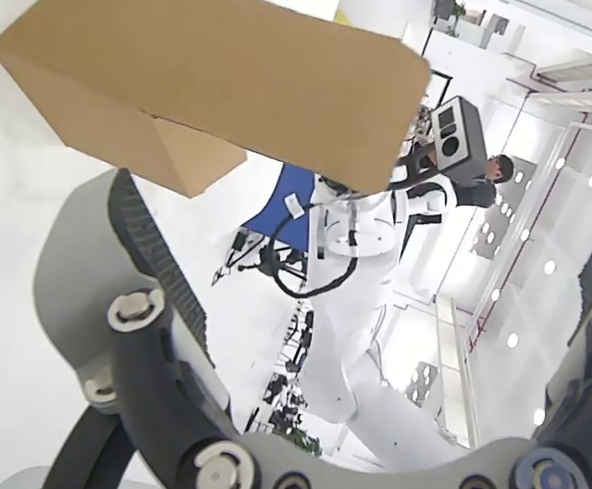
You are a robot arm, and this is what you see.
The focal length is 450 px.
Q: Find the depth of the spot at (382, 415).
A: 0.59 meters
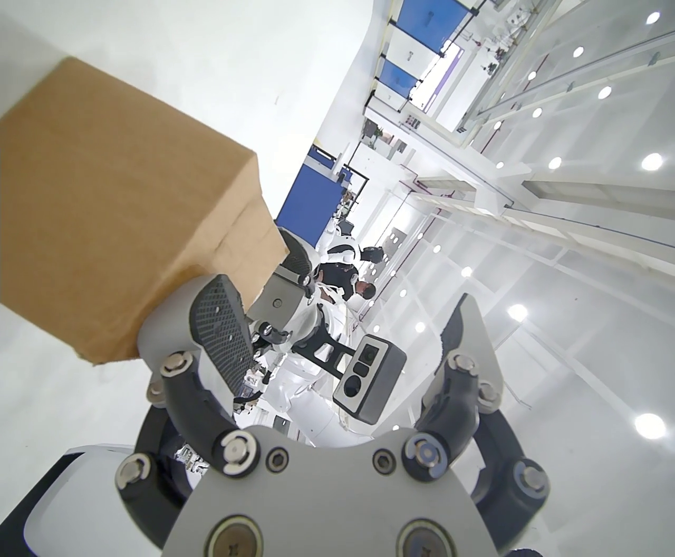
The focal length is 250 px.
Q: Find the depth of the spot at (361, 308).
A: 10.58 meters
